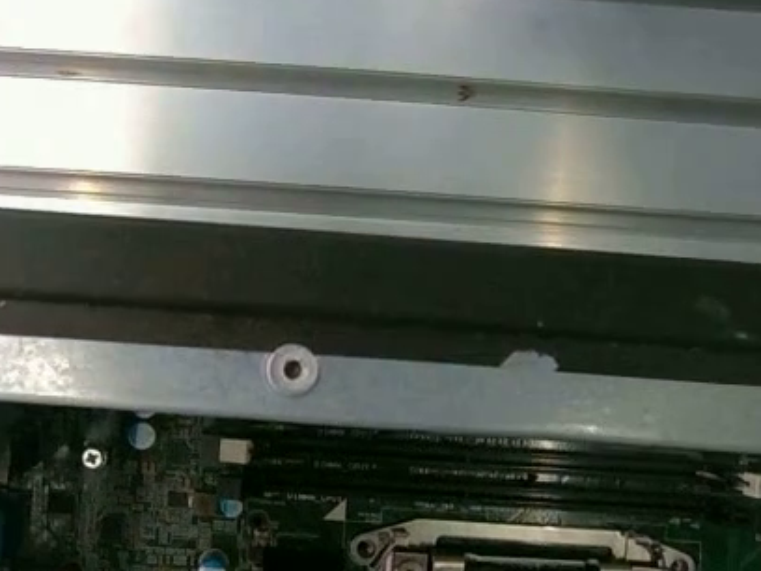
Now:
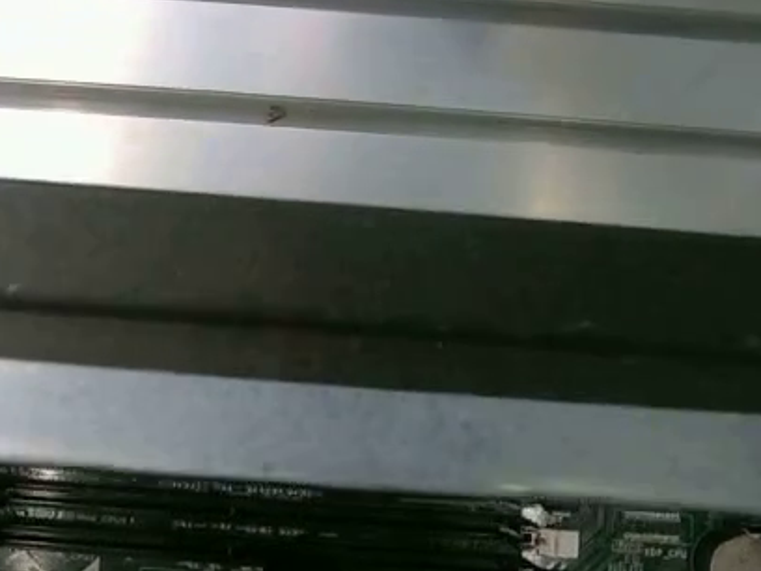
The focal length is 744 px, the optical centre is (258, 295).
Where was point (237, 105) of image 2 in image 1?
[434, 86]
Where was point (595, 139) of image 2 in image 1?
out of view
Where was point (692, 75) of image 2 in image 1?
out of view
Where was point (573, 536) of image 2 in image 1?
out of view
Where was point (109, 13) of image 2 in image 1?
out of view
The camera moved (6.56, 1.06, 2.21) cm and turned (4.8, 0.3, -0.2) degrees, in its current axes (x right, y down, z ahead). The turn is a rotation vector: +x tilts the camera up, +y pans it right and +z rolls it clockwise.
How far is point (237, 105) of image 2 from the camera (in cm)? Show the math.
Same point in image 1: (434, 86)
Lens distortion: small
Corrected for the turn = (434, 86) rotated by (-4.8, -0.3, 0.2) degrees = (427, 153)
Disparity in x = 427 - 237 = 190 px
Pixels from centre = 427 - 258 = 169 px
Depth = (focal length · move right - pixels from centre · move ahead) / disparity = (744 · 6.56 - 169 · 2.21) / 190 = (4880.64 - 373.49) / 190 = 4507.15 / 190 = 23.7 cm
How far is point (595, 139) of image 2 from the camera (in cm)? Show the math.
Same point in image 1: out of view, so can't triangulate
Depth by eye ≈ 23.2 cm
